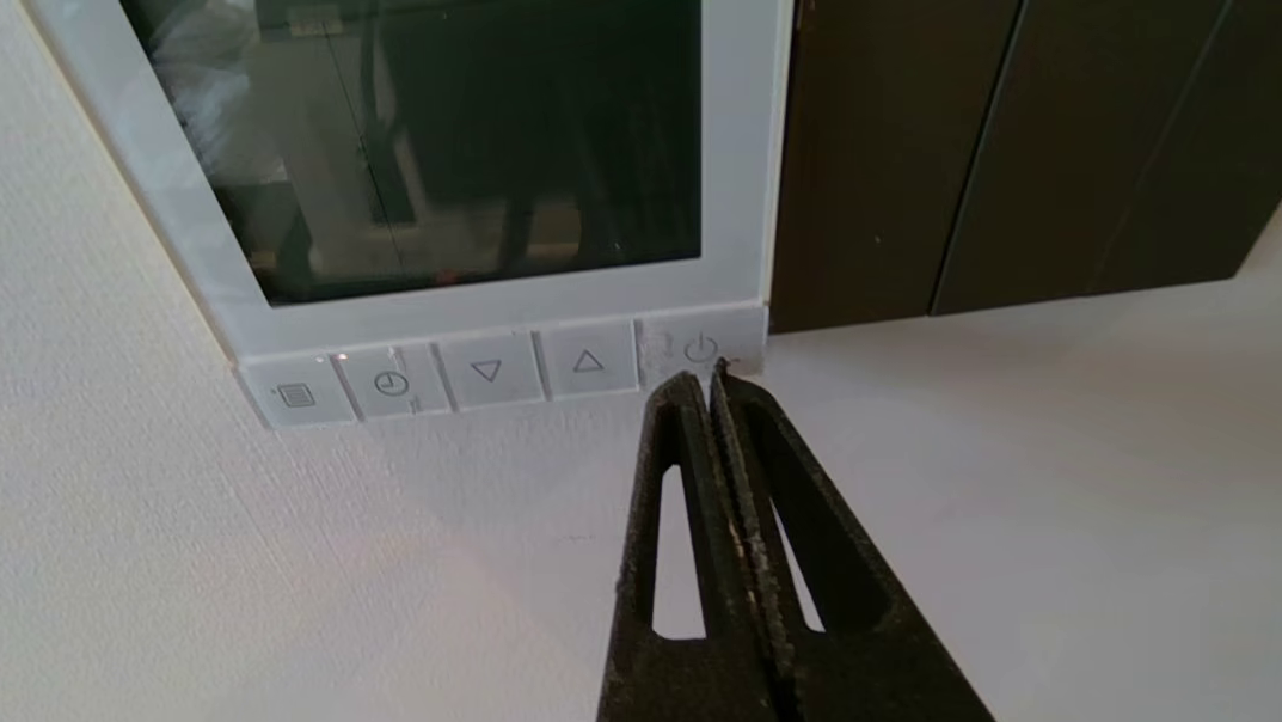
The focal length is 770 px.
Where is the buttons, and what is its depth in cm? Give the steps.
Position in the image: (503, 371)
Endpoints: (447, 377), (537, 364)
Apparent span = √((537 - 447)² + (377 - 364)²) = 91 px
Actual span ≈ 1.5 cm
Distance from the camera = focal length × actual span / apparent span = 770 × 1.5 / 91 = 12.7 cm
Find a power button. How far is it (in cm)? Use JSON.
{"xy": [701, 349], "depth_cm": 12.2}
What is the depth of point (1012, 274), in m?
0.127
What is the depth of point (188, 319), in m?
0.135
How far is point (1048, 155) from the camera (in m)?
0.112
